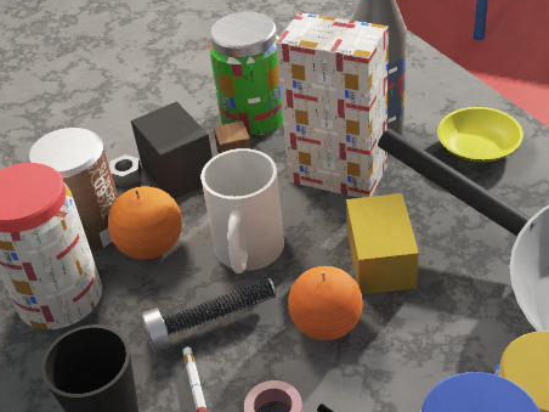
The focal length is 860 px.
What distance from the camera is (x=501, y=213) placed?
80.3 cm

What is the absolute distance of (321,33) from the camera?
0.813m

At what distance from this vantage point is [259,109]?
96.0 cm

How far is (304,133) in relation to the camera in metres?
0.871

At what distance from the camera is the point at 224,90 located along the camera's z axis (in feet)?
3.126

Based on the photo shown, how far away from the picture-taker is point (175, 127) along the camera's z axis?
910 millimetres

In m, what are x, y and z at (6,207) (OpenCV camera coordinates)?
(-0.225, 0.001, 0.719)

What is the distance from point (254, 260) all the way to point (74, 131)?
0.713 feet

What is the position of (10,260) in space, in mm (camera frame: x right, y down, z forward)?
(-227, 47, 735)

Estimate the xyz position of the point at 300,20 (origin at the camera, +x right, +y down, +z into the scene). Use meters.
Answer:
(0.025, -0.180, 0.833)

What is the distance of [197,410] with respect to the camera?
720mm

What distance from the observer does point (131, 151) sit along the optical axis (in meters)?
0.990

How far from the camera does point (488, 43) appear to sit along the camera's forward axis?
2.222 m
